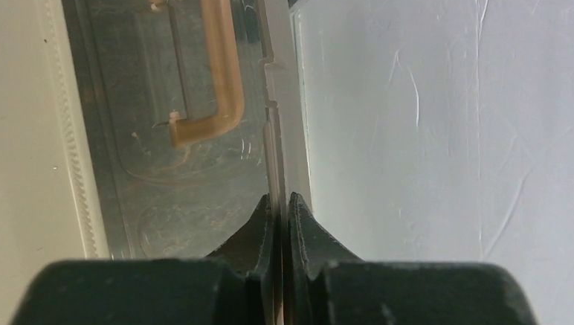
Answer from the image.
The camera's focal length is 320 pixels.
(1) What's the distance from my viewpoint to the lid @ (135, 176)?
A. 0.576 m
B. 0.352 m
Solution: B
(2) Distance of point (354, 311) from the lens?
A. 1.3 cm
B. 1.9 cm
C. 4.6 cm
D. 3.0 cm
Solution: D
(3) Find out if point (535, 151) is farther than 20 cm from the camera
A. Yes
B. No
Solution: A
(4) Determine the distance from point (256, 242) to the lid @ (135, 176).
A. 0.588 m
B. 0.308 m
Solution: B
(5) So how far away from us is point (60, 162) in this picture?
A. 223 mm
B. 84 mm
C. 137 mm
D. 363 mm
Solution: A
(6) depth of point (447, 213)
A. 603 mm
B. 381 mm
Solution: B
